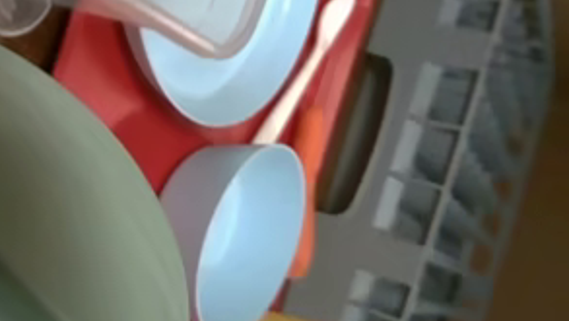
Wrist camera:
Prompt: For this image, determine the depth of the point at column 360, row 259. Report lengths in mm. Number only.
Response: 555

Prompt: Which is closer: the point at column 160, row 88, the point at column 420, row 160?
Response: point at column 160, row 88

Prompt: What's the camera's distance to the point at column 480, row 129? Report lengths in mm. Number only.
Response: 738

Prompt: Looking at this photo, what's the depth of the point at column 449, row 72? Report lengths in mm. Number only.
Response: 565

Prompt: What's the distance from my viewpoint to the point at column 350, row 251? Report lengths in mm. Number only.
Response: 558

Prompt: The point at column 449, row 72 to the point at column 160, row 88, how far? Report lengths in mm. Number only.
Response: 333

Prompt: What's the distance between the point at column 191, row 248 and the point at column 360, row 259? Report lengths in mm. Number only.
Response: 264

